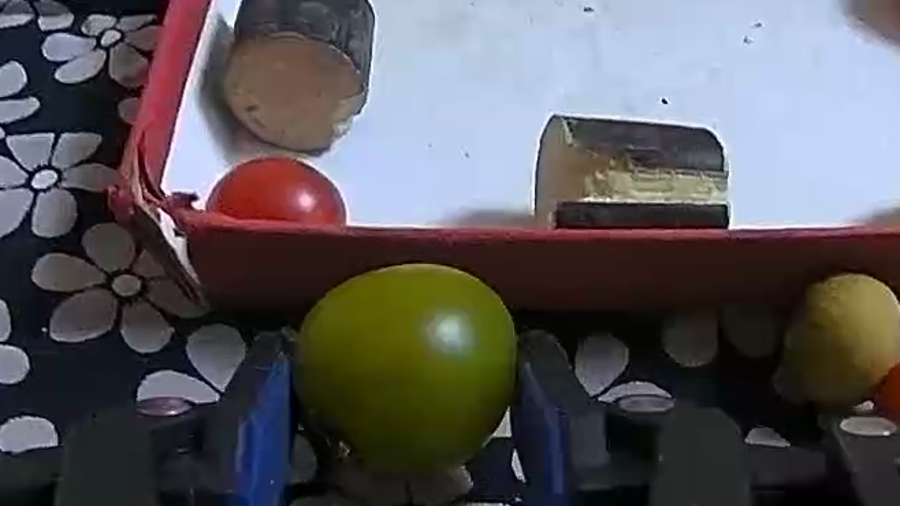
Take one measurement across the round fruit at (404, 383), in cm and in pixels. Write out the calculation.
True span ≈ 3.0 cm
Endpoints: (404, 264), (404, 472)
Span in the image = 472 - 264 = 208 px
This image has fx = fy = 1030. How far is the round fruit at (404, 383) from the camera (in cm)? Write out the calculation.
Depth = focal length * true span / span in the image = 1030 * 3.0 / 208 = 14.9 cm
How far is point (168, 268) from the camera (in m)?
0.195
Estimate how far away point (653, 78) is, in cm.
26.8
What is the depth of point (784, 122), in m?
0.256
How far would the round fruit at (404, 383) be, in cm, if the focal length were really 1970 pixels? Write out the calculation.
Depth = focal length * true span / span in the image = 1970 * 3.0 / 208 = 28.4 cm
